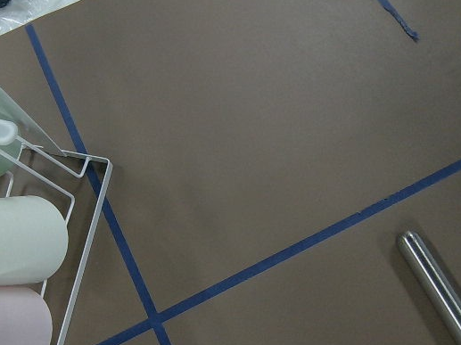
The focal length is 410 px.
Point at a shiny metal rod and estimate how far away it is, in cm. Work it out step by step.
Position in the image: (455, 315)
Opposite edges: (438, 311), (460, 298)
Size in pixels = √((460 - 438)² + (311 - 298)²) = 26 px
Physical size ≈ 2.3 cm
Depth = focal length · physical size / size in pixels = 410 · 2.3 / 26 = 36.3 cm
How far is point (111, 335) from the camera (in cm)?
40.4
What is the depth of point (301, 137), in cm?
44.9
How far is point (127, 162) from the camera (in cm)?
45.5
